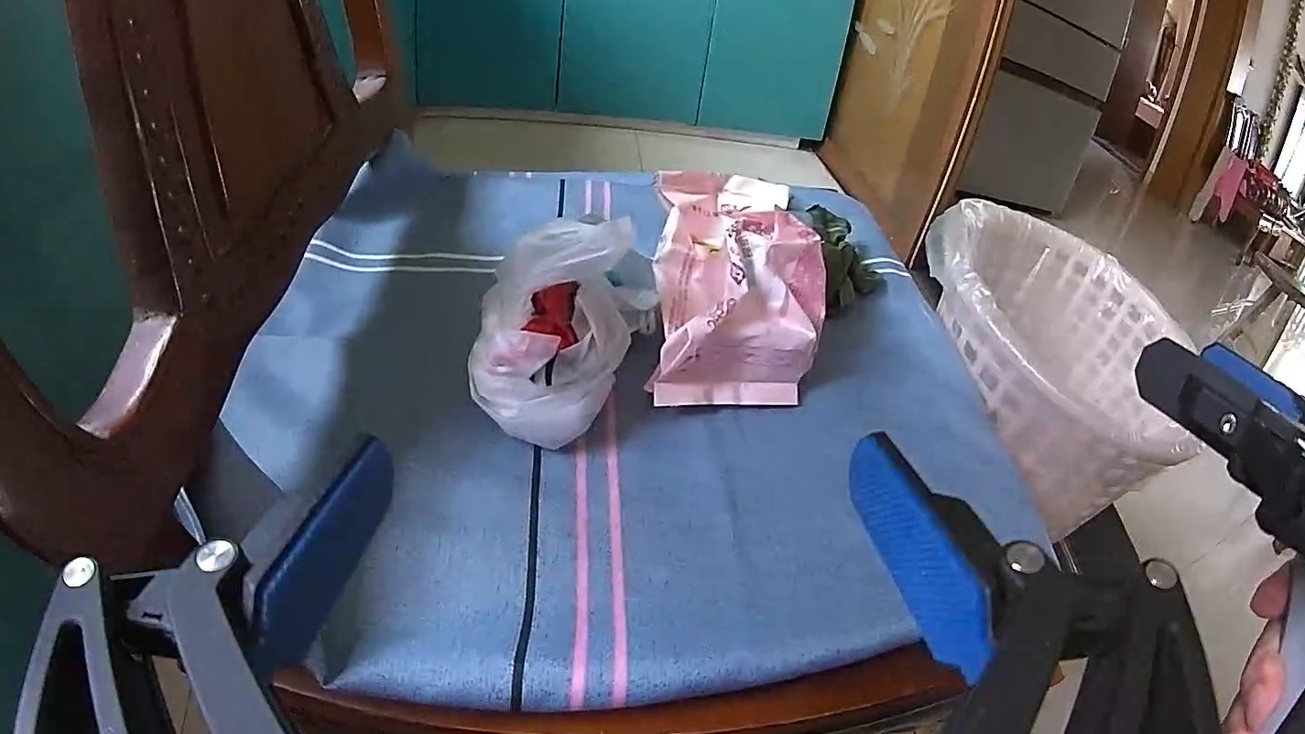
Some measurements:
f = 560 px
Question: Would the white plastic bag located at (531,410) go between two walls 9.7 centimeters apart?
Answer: yes

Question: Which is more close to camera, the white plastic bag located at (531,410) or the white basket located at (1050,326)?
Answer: the white plastic bag

